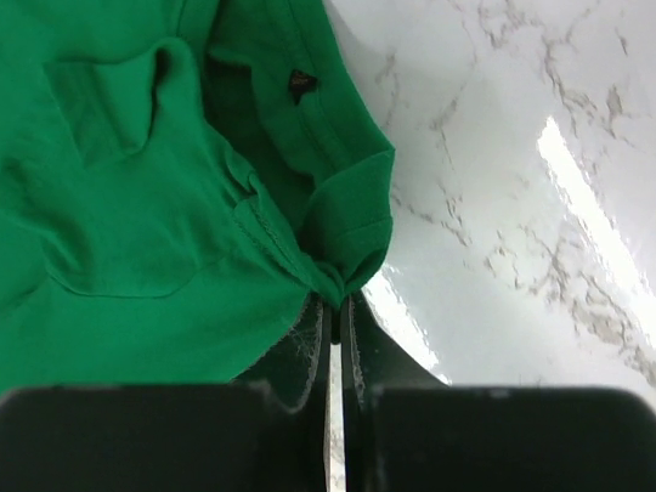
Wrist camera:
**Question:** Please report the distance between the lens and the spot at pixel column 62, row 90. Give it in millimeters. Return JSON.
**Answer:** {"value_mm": 244}

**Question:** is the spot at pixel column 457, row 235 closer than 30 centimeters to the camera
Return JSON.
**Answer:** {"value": true}

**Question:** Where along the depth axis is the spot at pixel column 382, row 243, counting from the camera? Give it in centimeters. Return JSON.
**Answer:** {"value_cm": 17.1}

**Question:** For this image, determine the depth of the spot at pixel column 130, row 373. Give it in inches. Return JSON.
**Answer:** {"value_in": 11.2}

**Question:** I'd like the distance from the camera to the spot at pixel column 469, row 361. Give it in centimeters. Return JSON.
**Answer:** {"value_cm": 23.2}

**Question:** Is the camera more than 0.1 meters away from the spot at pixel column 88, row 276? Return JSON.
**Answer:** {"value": true}

